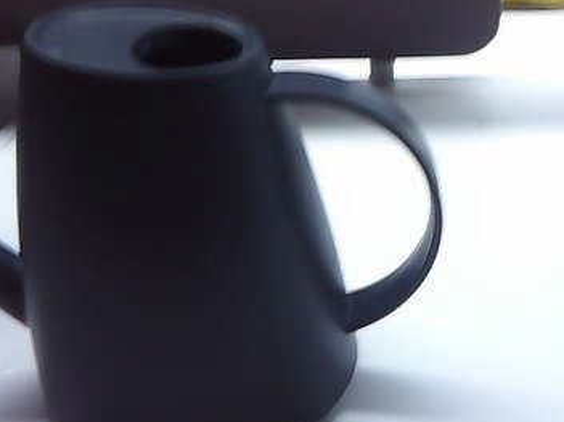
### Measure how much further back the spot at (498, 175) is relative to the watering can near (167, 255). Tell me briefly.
Roughly 233 millimetres.

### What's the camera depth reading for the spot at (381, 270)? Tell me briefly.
419 millimetres.

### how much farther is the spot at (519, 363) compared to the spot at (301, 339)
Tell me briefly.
About 48 millimetres further away.

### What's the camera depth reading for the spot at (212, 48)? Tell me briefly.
Roughly 280 millimetres from the viewpoint.

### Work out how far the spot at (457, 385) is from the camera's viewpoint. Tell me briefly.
About 338 millimetres.

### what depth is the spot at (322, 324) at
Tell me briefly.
Around 305 millimetres.

